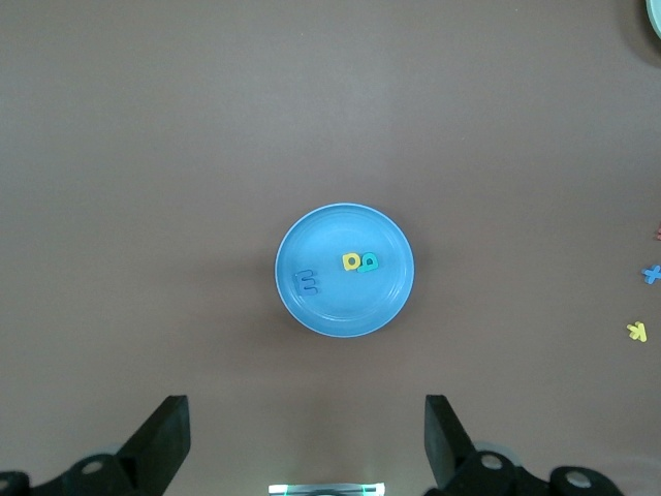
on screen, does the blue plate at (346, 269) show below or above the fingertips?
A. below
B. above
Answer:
B. above
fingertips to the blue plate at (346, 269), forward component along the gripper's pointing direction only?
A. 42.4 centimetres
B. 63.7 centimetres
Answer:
A. 42.4 centimetres
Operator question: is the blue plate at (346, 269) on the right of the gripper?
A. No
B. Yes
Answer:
B. Yes
